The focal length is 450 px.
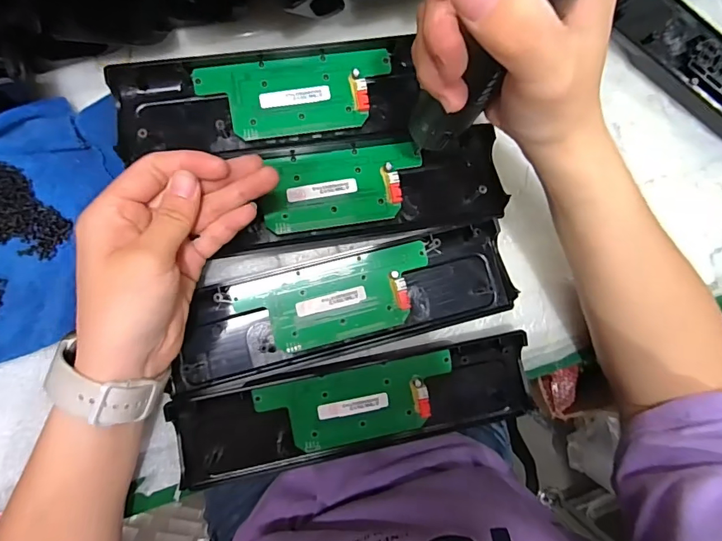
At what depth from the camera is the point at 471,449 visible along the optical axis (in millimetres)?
442

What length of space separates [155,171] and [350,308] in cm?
14.8

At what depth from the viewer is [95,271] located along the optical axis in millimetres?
224

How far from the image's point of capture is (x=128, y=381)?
0.23 meters

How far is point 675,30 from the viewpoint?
0.35 meters

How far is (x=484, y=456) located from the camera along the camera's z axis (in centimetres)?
43.9

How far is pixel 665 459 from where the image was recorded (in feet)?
0.88

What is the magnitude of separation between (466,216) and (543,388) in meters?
0.71

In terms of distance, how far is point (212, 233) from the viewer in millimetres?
265

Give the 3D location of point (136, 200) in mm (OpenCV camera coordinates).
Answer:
(-121, -37, 240)

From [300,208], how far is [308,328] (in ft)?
0.27

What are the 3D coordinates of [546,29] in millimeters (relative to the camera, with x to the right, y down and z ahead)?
(61, -79, 147)

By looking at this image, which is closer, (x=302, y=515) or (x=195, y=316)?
(x=195, y=316)

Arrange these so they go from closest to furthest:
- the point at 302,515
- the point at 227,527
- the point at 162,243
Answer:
the point at 162,243 < the point at 302,515 < the point at 227,527

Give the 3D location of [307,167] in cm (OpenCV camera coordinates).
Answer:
(-3.8, -7.3, 31.4)

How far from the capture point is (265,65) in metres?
0.31

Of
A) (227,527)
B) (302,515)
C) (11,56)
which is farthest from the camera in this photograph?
(227,527)

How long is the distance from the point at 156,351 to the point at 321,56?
228mm

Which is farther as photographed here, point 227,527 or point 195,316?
point 227,527

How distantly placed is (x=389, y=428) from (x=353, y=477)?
111 mm

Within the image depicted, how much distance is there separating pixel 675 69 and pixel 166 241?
15.63 inches

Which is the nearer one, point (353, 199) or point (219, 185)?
point (219, 185)

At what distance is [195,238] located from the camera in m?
0.27
